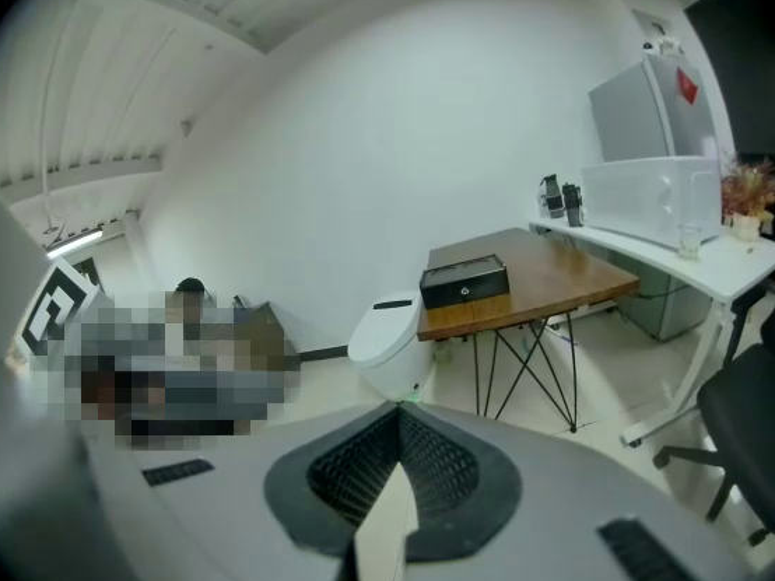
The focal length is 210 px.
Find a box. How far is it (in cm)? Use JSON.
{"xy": [462, 283], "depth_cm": 55.7}
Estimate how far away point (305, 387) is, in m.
1.716
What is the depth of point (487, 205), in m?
1.199
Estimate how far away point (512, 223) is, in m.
1.213
